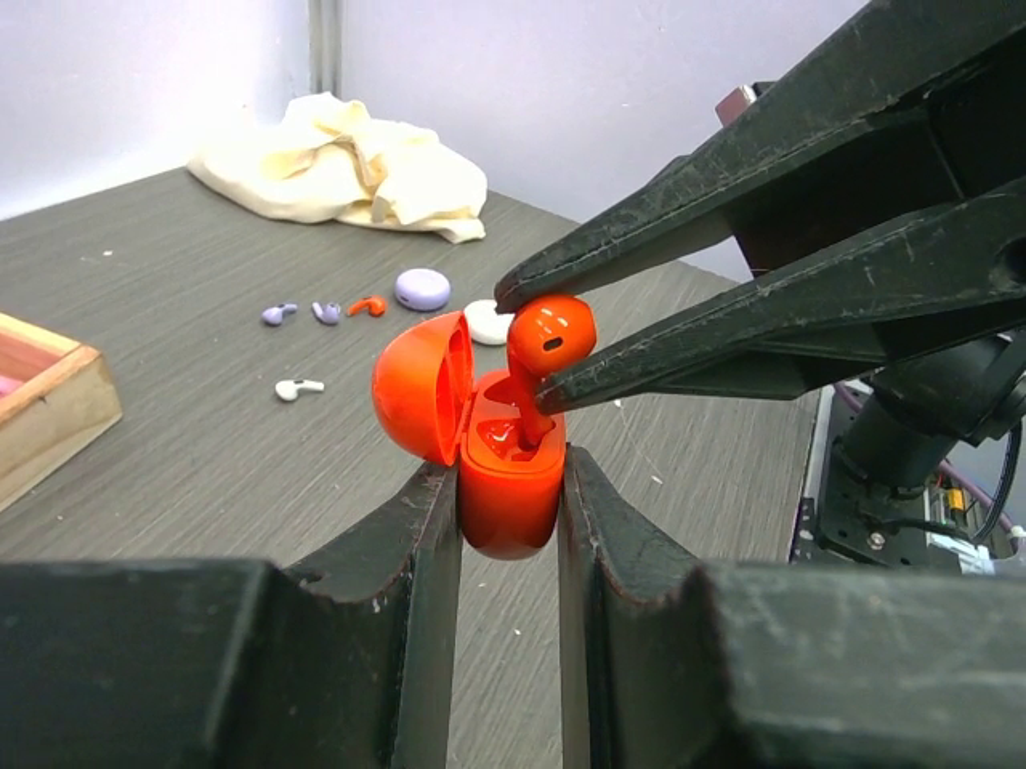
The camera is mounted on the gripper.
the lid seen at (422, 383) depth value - 11.4 centimeters.
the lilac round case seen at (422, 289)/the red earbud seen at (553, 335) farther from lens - The lilac round case.
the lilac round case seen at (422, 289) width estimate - 4.7 centimeters.
